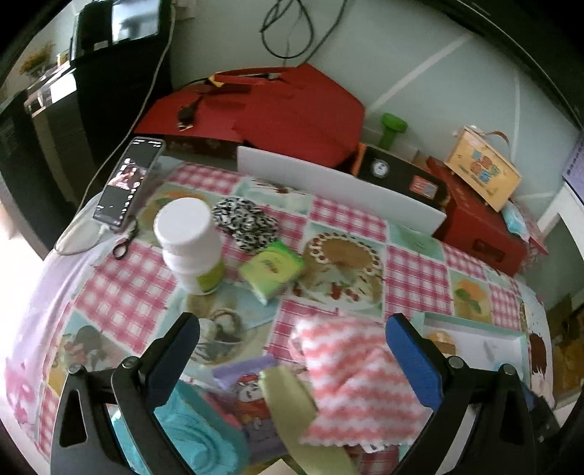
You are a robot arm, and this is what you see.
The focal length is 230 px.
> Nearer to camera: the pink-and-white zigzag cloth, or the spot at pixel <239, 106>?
The pink-and-white zigzag cloth
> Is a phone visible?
Yep
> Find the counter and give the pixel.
<120, 292>
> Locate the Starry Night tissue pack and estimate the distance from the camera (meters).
I can't see the Starry Night tissue pack here.
